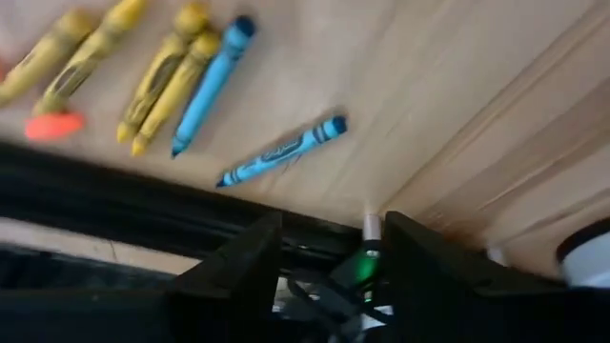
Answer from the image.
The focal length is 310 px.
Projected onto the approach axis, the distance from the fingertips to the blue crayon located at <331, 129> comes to 1.6in.
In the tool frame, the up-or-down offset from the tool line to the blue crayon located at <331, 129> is 1.1in up.
